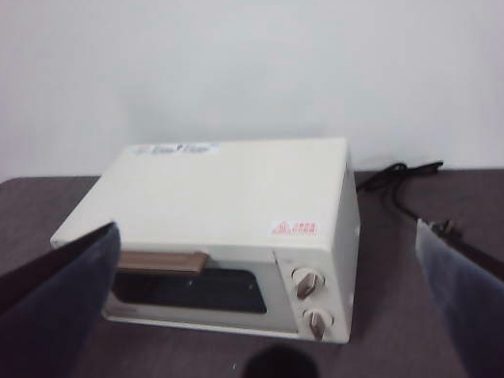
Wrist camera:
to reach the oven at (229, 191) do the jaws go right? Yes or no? no
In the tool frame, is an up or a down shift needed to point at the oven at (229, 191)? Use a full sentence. For pointing at the oven at (229, 191), the required vertical shift in the gripper frame is down.
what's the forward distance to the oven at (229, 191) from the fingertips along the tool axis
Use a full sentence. The along-axis distance from the fingertips to the oven at (229, 191) works out to 38.6 cm.
